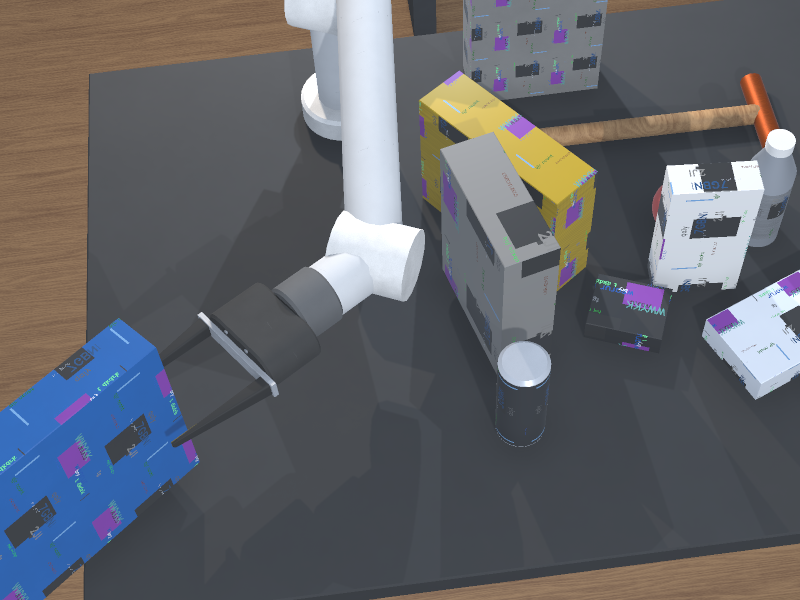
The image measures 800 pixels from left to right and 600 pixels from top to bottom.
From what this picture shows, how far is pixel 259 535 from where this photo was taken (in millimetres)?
1393

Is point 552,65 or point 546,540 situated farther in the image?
point 552,65

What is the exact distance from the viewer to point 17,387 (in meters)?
2.515

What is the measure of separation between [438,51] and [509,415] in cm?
58.5

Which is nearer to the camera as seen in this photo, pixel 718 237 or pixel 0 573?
pixel 0 573

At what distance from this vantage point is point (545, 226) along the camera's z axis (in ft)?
4.370

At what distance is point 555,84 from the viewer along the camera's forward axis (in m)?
1.701

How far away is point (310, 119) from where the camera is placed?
1675 mm

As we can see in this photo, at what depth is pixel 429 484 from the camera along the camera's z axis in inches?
55.81

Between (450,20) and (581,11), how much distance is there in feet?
4.697

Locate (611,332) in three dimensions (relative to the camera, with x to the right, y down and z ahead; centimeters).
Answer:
(23.2, 3.6, 148.7)

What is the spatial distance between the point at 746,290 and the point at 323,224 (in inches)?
19.53

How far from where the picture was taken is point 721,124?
1.656m

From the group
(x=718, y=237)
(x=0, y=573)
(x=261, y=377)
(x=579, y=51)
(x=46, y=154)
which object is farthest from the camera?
(x=46, y=154)

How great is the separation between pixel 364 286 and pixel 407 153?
0.316 m

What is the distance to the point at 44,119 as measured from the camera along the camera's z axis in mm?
2885

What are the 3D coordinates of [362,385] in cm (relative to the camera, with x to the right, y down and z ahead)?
(-4.1, 9.4, 148.8)
